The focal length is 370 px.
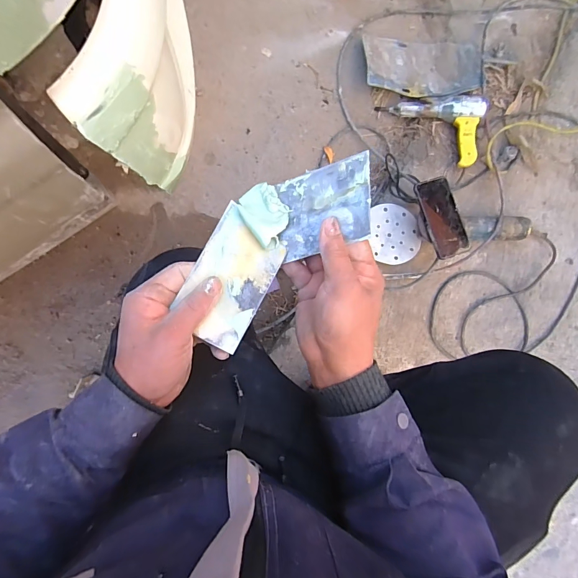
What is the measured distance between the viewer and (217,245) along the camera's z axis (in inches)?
14.46

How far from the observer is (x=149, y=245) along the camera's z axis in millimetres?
836

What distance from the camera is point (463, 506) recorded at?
0.34 m

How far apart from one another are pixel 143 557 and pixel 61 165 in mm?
283

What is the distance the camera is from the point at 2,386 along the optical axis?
78.4 centimetres

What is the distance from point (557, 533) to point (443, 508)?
79.7cm

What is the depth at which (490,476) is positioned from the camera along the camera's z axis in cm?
35.1

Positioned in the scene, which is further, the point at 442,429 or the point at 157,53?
the point at 442,429

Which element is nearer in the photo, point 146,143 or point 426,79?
point 146,143

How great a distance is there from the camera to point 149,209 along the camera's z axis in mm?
830

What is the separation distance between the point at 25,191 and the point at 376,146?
76.0cm

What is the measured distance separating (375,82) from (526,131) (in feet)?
1.28

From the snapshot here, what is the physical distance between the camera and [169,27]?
43.0cm

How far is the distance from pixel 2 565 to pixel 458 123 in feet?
3.28

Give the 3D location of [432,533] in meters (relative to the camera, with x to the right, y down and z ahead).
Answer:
(0.123, 0.209, 0.314)

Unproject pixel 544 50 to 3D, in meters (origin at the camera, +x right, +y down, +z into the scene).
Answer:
(0.636, -0.592, 0.902)

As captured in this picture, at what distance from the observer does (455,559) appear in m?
0.31

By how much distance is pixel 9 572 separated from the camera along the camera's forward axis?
10.98 inches

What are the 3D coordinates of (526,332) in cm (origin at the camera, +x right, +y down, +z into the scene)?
(55.6, 10.3, 85.4)

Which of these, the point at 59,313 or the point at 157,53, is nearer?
the point at 157,53

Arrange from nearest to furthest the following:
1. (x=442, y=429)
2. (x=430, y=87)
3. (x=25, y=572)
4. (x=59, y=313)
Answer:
(x=25, y=572) < (x=442, y=429) < (x=59, y=313) < (x=430, y=87)

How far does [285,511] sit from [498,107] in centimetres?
101.2

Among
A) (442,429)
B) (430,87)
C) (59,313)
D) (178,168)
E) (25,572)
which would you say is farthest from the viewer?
(430,87)
